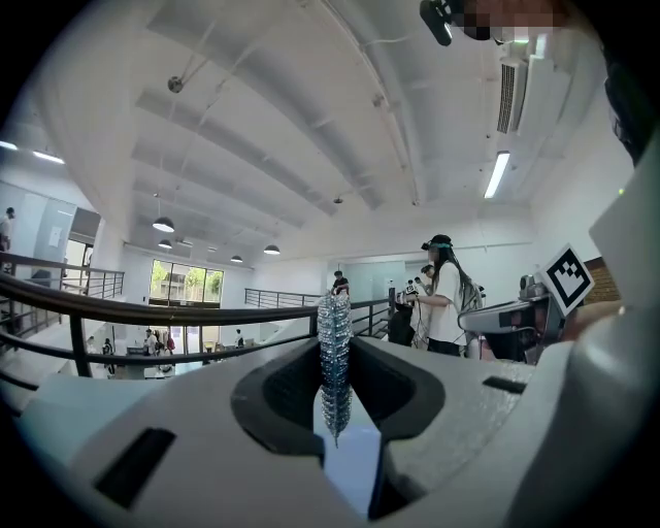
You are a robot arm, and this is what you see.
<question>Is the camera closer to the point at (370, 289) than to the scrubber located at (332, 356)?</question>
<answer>nope</answer>
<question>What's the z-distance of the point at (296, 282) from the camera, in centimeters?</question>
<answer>About 557.7 centimeters from the camera.</answer>
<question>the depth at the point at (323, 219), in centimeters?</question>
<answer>Looks like 522.2 centimeters.</answer>
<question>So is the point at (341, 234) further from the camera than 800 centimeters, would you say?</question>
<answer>nope</answer>
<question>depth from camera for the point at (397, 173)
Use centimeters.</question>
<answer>300.6 centimeters.</answer>
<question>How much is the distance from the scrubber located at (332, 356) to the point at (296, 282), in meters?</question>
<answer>Just about 5.661 meters.</answer>
